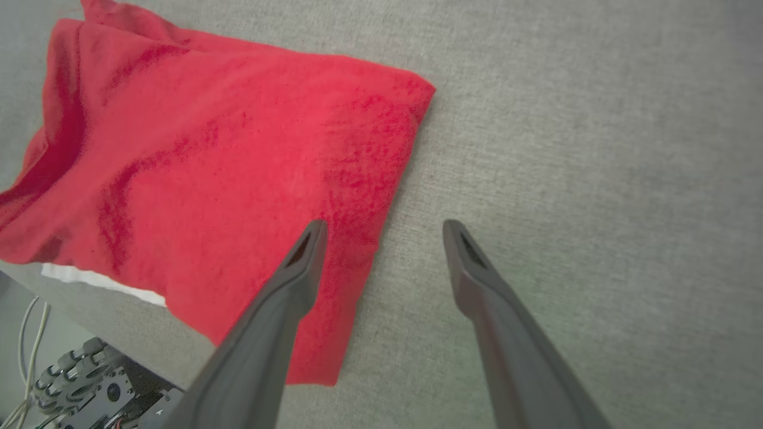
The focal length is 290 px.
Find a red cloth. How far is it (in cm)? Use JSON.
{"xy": [227, 161], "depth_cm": 14.6}
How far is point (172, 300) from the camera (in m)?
0.14
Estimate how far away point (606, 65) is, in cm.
13.9
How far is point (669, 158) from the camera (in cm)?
12.7
